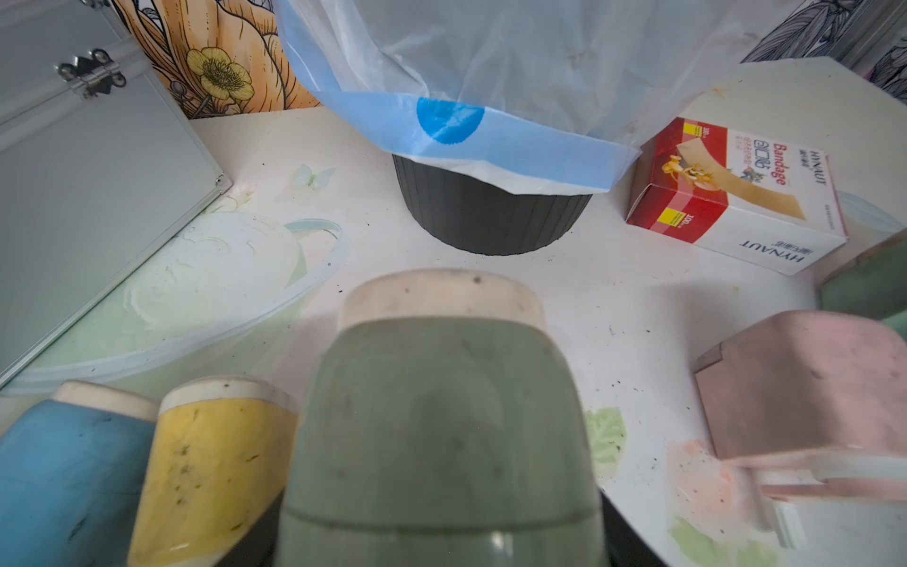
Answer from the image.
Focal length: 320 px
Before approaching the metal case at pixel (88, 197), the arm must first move 10.2 in to the left and 1.2 in up.
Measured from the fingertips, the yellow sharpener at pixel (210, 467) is 3.8 in away.
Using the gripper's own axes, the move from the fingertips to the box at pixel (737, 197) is 9.1 in to the right, 1.0 in up and 7.4 in forward.
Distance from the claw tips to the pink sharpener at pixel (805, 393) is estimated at 6.8 in.
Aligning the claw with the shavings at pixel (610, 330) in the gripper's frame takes 5.0 in to the right and 2.2 in down.
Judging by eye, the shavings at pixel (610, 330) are 9.5 in from the camera.
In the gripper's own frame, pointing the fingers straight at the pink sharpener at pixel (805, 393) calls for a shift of 6.5 in to the right and 0.9 in down.
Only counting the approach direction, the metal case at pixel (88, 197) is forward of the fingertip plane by 6.6 in.
